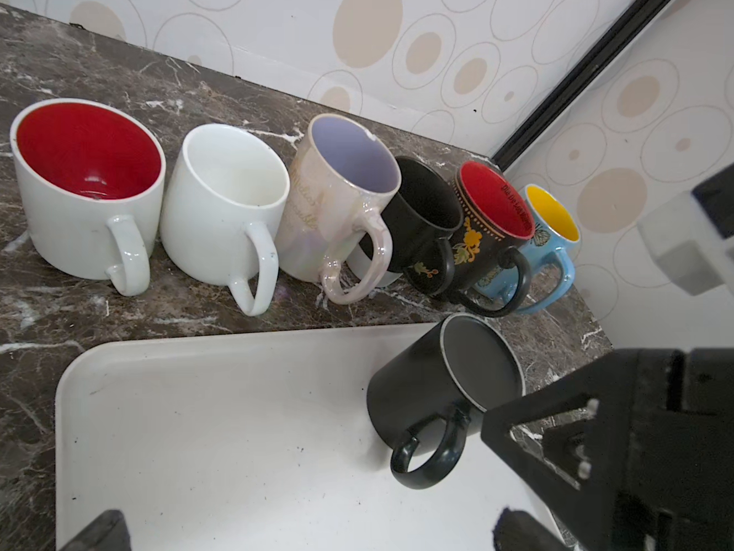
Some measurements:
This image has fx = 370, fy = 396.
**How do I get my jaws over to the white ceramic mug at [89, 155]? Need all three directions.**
Left by 16.1 centimeters, up by 7.0 centimeters, forward by 23.3 centimeters.

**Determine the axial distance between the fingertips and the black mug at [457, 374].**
14.8 centimeters.

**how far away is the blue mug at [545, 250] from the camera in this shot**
42.4 centimeters.

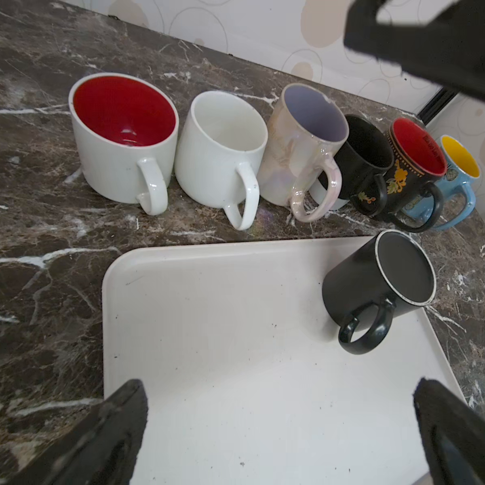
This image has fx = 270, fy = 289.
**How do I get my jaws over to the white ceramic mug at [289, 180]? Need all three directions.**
Right by 1.3 centimeters, up by 0.4 centimeters, forward by 26.4 centimeters.

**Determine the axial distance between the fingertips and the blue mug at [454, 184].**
35.4 centimeters.

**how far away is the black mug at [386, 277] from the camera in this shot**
25.4 centimeters.

